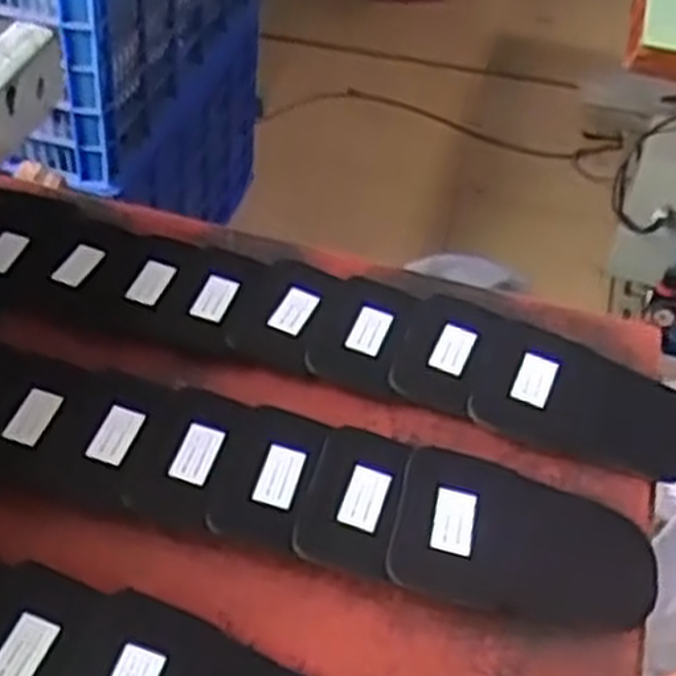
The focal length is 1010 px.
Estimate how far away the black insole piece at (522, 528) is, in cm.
54.3
